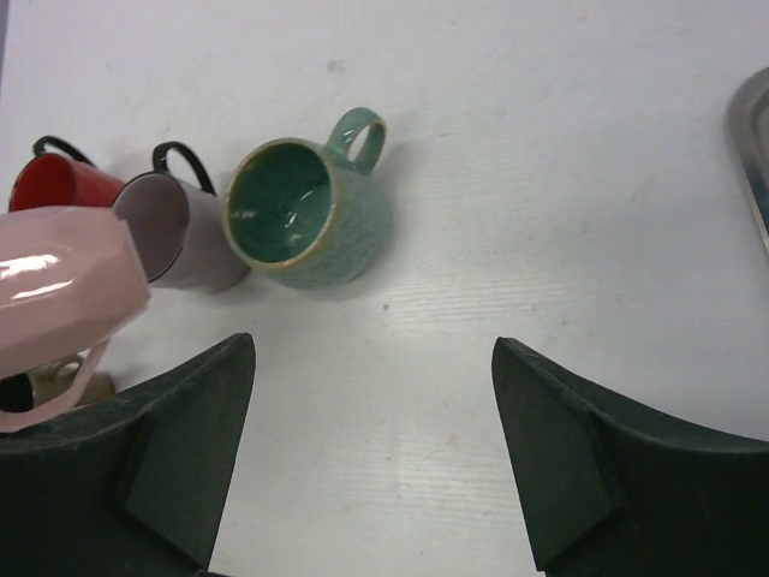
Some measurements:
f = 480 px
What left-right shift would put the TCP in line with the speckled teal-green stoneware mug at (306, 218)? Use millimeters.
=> left by 60
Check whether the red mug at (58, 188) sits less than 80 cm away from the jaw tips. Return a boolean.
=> true
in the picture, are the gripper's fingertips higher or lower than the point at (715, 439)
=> higher
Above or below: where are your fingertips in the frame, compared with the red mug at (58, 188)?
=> below
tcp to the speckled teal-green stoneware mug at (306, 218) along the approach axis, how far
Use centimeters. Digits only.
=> 22.1
